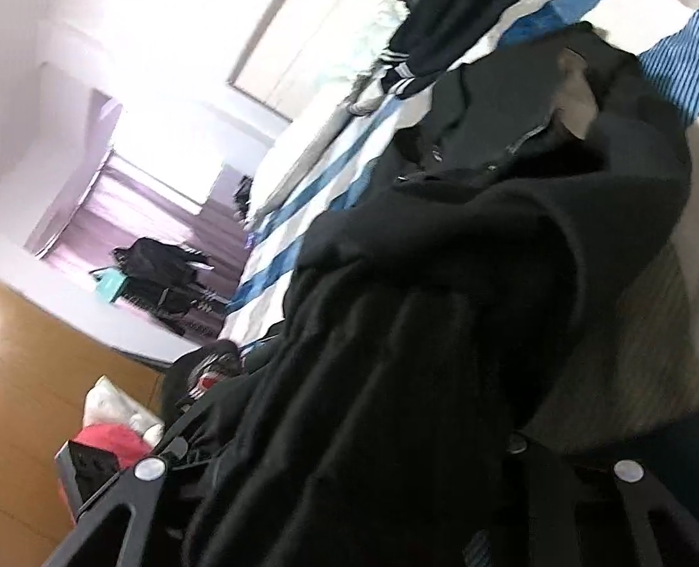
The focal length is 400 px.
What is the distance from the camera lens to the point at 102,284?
2627mm

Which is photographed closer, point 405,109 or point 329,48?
point 405,109

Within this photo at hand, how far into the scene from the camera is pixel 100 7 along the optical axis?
66.38 inches

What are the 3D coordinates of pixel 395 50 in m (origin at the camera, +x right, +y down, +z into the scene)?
(0.097, -0.546, 0.800)

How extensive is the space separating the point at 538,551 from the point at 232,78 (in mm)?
2477

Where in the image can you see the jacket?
(518, 202)

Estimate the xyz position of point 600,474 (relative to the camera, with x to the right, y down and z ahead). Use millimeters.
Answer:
(53, 43, 65)

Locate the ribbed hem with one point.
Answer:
(377, 420)

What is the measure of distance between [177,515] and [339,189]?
956mm

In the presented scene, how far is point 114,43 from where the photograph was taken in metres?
1.919

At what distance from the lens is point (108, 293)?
2.613 meters

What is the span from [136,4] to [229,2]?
0.679 m

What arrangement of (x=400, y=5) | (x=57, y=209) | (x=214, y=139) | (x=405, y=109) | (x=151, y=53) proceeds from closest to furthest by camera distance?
(x=405, y=109) < (x=400, y=5) < (x=151, y=53) < (x=214, y=139) < (x=57, y=209)

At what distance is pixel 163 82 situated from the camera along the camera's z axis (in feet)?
7.069

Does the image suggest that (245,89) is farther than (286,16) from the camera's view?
Yes

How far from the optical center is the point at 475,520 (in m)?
0.067

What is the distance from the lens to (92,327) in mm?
2480

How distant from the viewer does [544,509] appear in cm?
5.8

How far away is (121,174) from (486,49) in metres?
4.719
